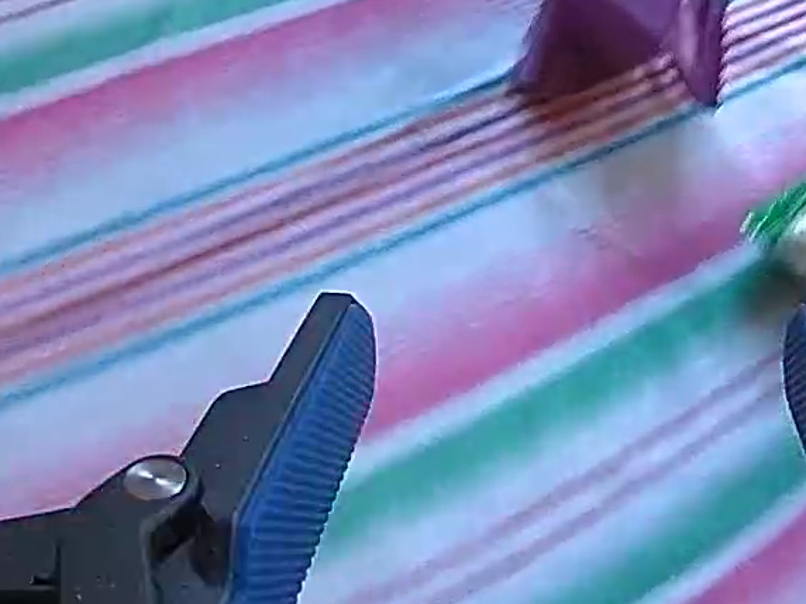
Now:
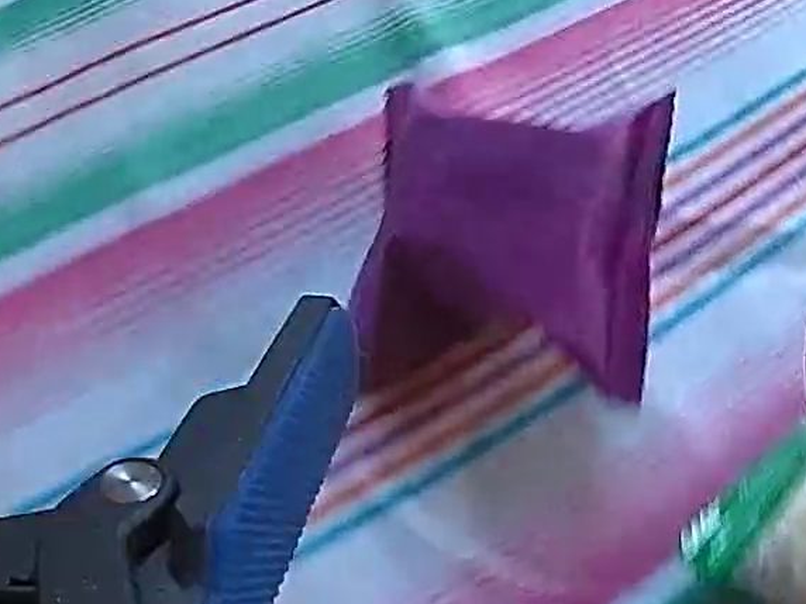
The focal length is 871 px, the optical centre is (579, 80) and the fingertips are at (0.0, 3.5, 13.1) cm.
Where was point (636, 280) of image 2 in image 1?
[714, 42]
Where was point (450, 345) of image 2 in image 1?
[587, 84]
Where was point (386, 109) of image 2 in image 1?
out of view
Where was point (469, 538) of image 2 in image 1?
[598, 207]
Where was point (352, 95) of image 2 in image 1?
out of view
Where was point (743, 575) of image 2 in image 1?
[785, 251]
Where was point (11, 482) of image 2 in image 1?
[262, 149]
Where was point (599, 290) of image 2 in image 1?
[693, 38]
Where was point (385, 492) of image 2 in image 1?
[537, 172]
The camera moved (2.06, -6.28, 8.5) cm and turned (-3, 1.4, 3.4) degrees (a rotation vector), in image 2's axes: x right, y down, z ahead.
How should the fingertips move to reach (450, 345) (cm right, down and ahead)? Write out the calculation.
In image 1: (587, 84)
Lens distortion: small
Corrected for the turn = (587, 84) rotated by (3, -1.4, -3.4) degrees = (565, 39)
Parallax in y = 39 - 345 = -306 px
Pixels from centre = 39 - 80 = -41 px
Depth = (focal length × move down - pixels from centre × move ahead) / parallax = (871 × (-6.28) - (-41) × 8.5) / (-306) = (-5469.88 - (-348.5)) / (-306) = -5121.38 / (-306) = 16.7 cm
Right of the camera ≈ -2.6 cm
Down from the camera ≈ 5.3 cm
Offset = (right, down, depth) - fingertips = (-2.6, 5.3, 16.7) - (0.0, 3.5, 13.1) = (-2.6, 1.8, 3.6) cm
Between the fingers? no
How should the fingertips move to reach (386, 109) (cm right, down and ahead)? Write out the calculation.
In image 1: out of view, so can't triangulate
Depth by eye ≈ 17.1 cm
Right of the camera = (x - centre x) × depth / focal length = (386 - 579) × 17.1 / 871 = -3.8 cm
Down from the camera = (y - centre y) × depth / focal length = (109 - 80) × 17.1 / 871 = 0.6 cm
Offset = (right, down, depth) - fingertips = (-3.8, 0.6, 17.1) - (0.0, 3.5, 13.1) = (-3.8, -2.9, 4.0) cm
Between the fingers? no
